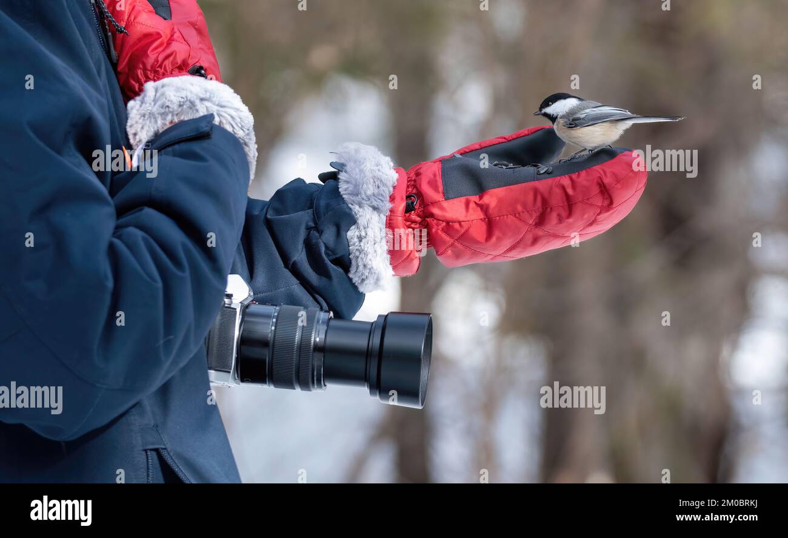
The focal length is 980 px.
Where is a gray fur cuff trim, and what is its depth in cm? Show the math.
Pixel: (368, 213)
Edge pixels: (362, 144), (373, 290)
Size in the image = √((373 - 362)² + (290 - 144)²) = 146 px
Physical size ≈ 12.6 cm
Distance = focal length × physical size / size in the image = 980 × 12.6 / 146 = 84.6 cm
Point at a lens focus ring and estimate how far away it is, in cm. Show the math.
Pixel: (307, 350)
Edge pixels: (304, 390), (310, 309)
Size in the image = √((310 - 304)² + (390 - 309)²) = 81 px
Physical size ≈ 6.6 cm
Distance = focal length × physical size / size in the image = 980 × 6.6 / 81 = 79.9 cm
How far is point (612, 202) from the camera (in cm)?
83.5
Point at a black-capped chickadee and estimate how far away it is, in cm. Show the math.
Pixel: (590, 120)
Edge pixels: (533, 113), (683, 118)
Size in the image = √((683 - 533)² + (118 - 113)²) = 150 px
Physical size ≈ 13.6 cm
Distance = focal length × physical size / size in the image = 980 × 13.6 / 150 = 88.9 cm
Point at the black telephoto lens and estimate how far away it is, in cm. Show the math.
Pixel: (337, 352)
Edge pixels: (239, 342), (428, 361)
Size in the image = √((428 - 239)² + (361 - 342)²) = 190 px
Physical size ≈ 15.5 cm
Distance = focal length × physical size / size in the image = 980 × 15.5 / 190 = 79.9 cm
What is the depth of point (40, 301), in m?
0.642
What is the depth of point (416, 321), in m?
0.805
